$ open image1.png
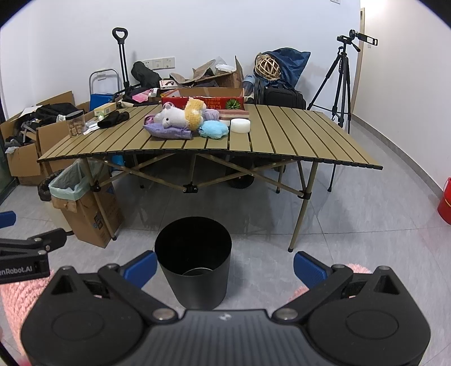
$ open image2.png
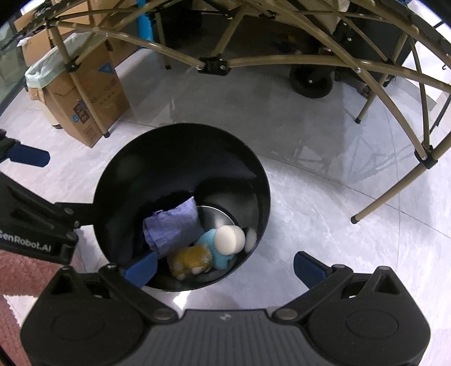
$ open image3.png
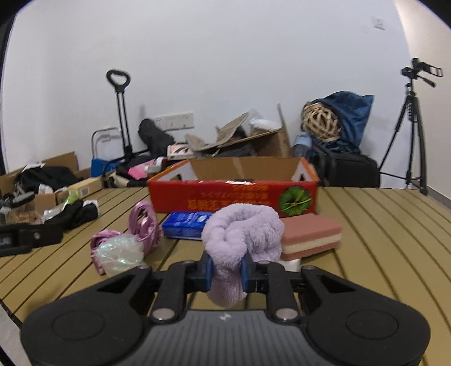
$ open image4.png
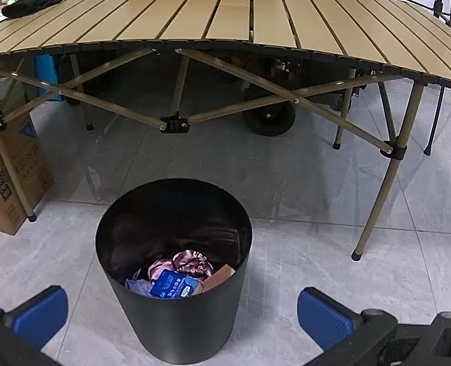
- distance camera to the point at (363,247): 76 centimeters.
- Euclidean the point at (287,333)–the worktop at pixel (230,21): 58 centimeters.
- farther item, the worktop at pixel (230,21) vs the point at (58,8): The point at (58,8).
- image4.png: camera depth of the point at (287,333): 65 centimeters.
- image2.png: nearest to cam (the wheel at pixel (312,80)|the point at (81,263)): The point at (81,263).
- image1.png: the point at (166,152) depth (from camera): 53 centimeters.
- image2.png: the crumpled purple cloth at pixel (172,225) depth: 41 centimeters.
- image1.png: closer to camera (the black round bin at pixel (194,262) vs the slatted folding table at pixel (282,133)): The slatted folding table.
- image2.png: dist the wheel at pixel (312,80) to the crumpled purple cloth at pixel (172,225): 67 centimeters.
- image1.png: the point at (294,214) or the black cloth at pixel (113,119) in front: The black cloth at pixel (113,119).
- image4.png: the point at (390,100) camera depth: 138 centimeters.
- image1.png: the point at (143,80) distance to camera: 124 centimeters.
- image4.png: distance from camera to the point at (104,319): 66 centimeters.
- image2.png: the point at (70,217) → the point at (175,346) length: 11 centimeters.
